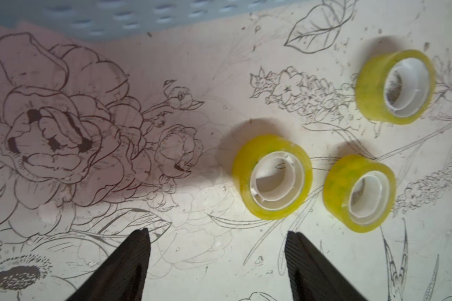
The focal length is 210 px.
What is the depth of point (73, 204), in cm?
12.1
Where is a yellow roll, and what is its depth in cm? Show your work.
Location: (370, 205)
Endpoints: (325, 181), (391, 206)
Size in the image = √((391 - 325)² + (206 - 181)²) = 71 px
Physical size ≈ 4.7 cm
Distance = focal length · physical size / size in the image = 210 · 4.7 / 71 = 13.9 cm
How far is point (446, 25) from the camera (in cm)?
14.9
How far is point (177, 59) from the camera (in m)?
0.119
